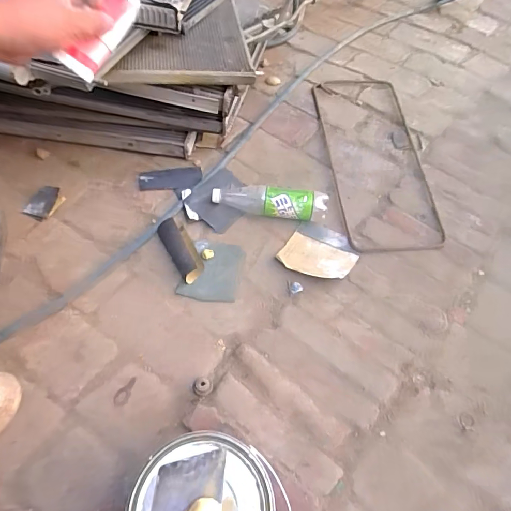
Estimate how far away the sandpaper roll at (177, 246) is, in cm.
77.2
